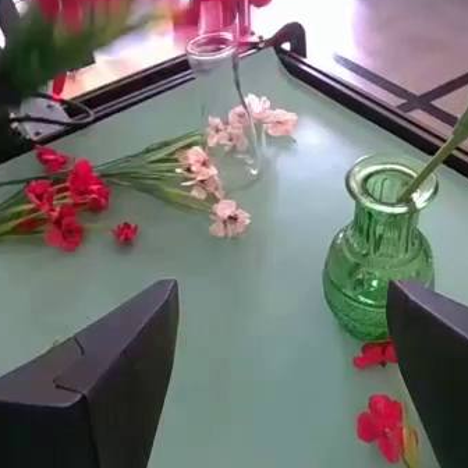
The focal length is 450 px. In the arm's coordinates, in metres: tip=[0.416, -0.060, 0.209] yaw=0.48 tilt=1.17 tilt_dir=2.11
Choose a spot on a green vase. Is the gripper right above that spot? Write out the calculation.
Green vase: pixel (378, 259)
Where the gripper would land: below the image
Error right in the image: about 0.048 m
Error up in the image: about 0.116 m
Image right, in the arm's axes = (cos(yaw), sin(yaw)) = (cos(0.48), sin(0.48)) = (0.887, 0.462)
Image up, in the arm's axes = (-sin(yaw), cos(yaw)) = (-0.462, 0.887)
Move = error right * image right + error up * image up = 0.048 * (0.887, 0.462) + 0.116 * (-0.462, 0.887) = (-0.011, 0.125) m
Target = tip + move = (0.416, -0.060) + (-0.011, 0.125) = (0.405, 0.065) m
Length of the move = sqrt((-0.011)^2 + 0.125^2) = 0.125 m
Lined up (within 0.02 m)? 0.125 >= 0.02, so no
